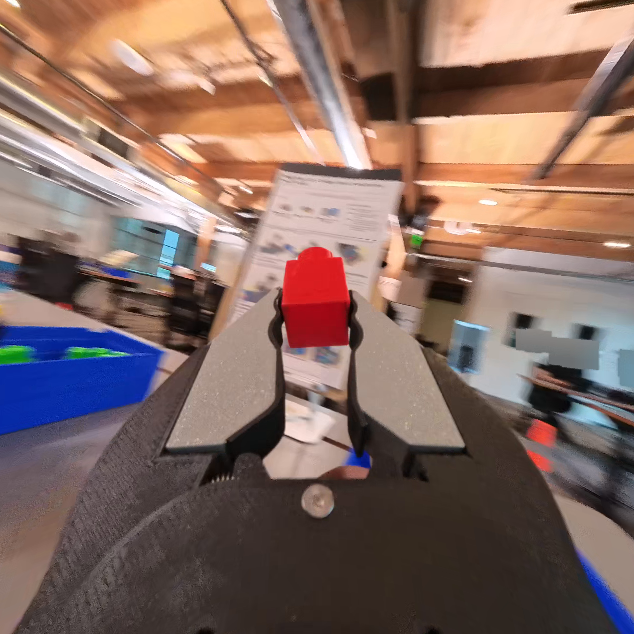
<question>Please determine how far apart the point at column 503, row 184 and the point at column 425, row 63 are. Use feet.</question>
<answer>6.3 ft</answer>
<question>From the camera's viewpoint, is the point at column 425, row 63 closer in than the point at column 503, row 184?</question>
<answer>yes</answer>
<question>Give me the range from the camera to the point at column 104, row 362. Use feet.</question>
<answer>1.4 ft</answer>
